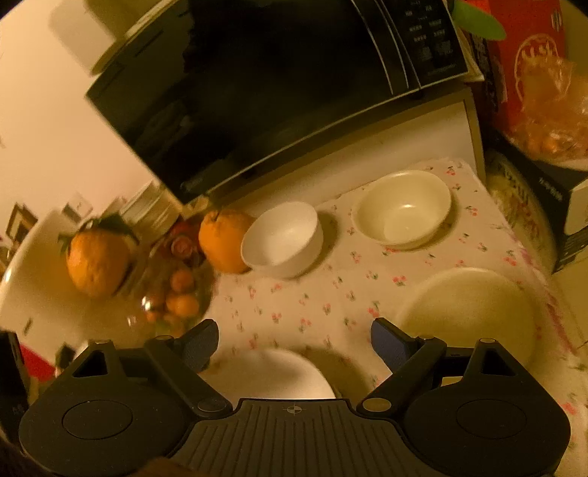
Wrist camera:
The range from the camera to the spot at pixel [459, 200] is 293 millimetres.
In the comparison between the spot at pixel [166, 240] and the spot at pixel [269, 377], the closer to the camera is the spot at pixel [269, 377].
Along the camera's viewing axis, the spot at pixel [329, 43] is 246 millimetres out.
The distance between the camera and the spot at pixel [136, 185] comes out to 576 millimetres.
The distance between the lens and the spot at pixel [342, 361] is 248 millimetres.
